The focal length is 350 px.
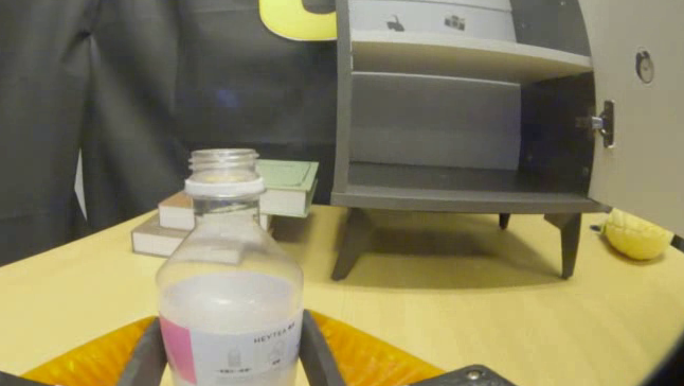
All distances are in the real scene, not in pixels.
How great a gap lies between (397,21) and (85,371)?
75.6 centimetres

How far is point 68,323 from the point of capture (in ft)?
0.808

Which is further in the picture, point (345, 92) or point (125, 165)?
point (125, 165)

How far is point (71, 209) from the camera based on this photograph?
30.26 inches

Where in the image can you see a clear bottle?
(228,340)

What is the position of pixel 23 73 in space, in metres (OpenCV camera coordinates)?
(-0.789, -0.335, 0.521)

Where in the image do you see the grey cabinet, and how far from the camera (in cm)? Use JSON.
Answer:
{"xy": [460, 197], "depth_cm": 40.5}

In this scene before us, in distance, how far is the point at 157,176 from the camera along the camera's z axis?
2.914 ft

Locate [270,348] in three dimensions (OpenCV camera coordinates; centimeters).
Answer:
(-2.2, 6.7, 11.4)

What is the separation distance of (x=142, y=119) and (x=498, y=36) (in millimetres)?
985

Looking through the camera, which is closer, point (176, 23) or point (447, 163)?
point (447, 163)

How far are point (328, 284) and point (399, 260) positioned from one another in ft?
0.476

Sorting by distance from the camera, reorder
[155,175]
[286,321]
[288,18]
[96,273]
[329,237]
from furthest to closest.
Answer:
[155,175]
[288,18]
[329,237]
[96,273]
[286,321]

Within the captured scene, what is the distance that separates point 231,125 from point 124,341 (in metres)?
0.817

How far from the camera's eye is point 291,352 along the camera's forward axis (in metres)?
0.126

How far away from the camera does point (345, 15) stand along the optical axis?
13.73 inches

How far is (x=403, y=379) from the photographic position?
0.326ft

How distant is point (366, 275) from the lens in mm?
480

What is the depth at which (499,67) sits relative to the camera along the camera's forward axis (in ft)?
1.531
